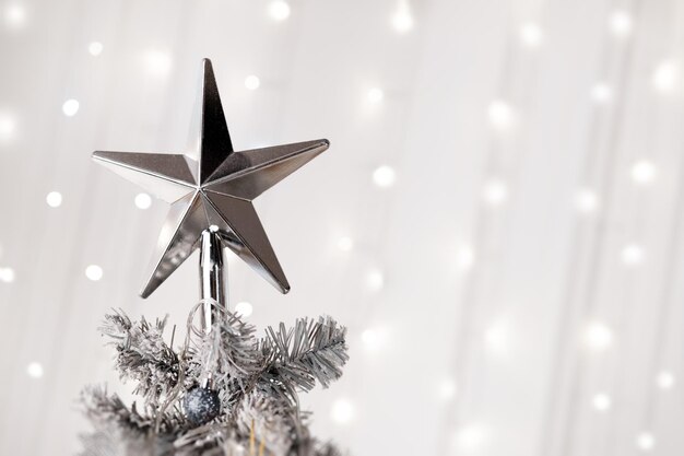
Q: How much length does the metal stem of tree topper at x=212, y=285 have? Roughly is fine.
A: 98 mm
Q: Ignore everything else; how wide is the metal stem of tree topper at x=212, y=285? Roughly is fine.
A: 16 mm
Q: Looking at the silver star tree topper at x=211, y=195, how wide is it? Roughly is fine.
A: 146 mm
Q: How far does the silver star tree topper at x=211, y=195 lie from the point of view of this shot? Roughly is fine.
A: 595 mm
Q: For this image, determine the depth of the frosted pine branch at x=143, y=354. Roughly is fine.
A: 561 mm
